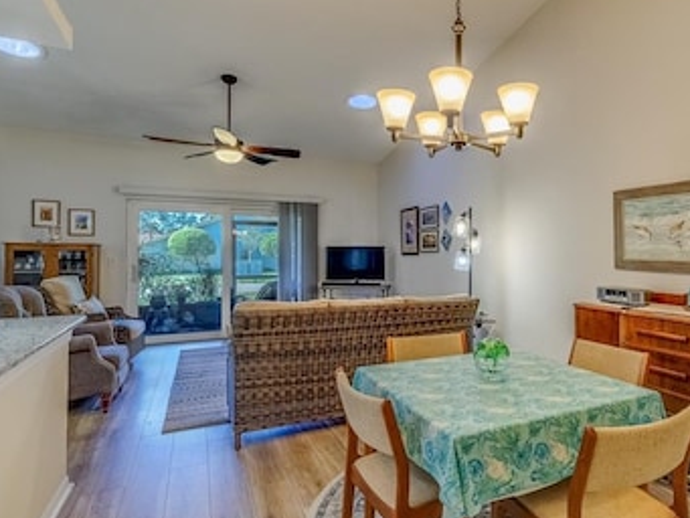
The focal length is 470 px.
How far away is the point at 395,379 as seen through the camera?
1934mm

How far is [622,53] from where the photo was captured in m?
2.95

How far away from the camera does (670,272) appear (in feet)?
8.63

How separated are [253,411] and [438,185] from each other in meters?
3.39

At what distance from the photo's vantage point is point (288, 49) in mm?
4427

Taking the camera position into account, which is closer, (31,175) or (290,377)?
(290,377)

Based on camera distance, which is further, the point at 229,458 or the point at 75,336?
the point at 75,336

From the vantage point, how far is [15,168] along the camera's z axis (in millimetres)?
6324

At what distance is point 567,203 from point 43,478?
142 inches

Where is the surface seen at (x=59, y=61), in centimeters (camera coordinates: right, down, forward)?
(-242, -178, 485)

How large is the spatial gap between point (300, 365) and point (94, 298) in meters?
3.69

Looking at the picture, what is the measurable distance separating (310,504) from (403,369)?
101cm

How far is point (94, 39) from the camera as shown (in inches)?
175

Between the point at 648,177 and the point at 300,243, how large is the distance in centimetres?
542

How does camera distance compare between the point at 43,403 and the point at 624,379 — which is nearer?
the point at 624,379

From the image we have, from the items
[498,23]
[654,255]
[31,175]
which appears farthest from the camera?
[31,175]

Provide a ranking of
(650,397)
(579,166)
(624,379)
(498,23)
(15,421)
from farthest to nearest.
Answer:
1. (498,23)
2. (579,166)
3. (15,421)
4. (624,379)
5. (650,397)

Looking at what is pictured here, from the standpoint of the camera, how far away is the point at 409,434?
5.34ft

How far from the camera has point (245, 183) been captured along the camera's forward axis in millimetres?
7000

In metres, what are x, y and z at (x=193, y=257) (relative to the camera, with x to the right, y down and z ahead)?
(-1.93, -0.02, 7.10)

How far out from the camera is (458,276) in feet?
17.1

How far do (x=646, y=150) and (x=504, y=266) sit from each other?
5.89 ft

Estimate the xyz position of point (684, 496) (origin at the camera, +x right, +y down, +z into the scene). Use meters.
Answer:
(1.09, 0.77, 1.30)
